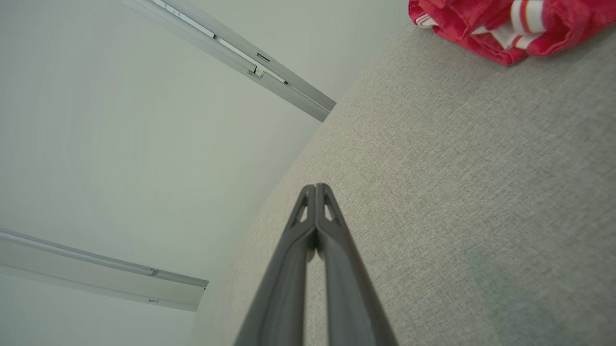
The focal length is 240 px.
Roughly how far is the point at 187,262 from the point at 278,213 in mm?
858

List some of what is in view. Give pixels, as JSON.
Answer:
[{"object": "garment", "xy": [481, 33]}]

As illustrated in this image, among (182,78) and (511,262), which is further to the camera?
(182,78)

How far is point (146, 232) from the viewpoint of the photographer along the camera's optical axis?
899 mm

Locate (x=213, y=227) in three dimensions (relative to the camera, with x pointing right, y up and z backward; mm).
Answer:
(-368, -213, -934)

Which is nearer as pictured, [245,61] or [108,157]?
[245,61]

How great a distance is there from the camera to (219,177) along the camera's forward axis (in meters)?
0.809

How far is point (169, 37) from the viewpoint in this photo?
0.559m

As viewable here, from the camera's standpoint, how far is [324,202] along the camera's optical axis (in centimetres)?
9.2

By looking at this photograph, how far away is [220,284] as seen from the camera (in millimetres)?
512

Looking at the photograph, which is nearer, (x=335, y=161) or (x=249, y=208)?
(x=335, y=161)

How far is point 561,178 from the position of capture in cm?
11.6

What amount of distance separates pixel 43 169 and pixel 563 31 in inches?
44.79

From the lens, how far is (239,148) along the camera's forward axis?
0.756 meters

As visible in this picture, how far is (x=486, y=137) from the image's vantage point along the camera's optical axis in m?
0.155

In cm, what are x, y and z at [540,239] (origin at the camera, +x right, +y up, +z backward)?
(11.7, -3.3, -11.4)

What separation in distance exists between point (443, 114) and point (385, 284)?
141 mm

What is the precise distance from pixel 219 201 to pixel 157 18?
22.45 inches
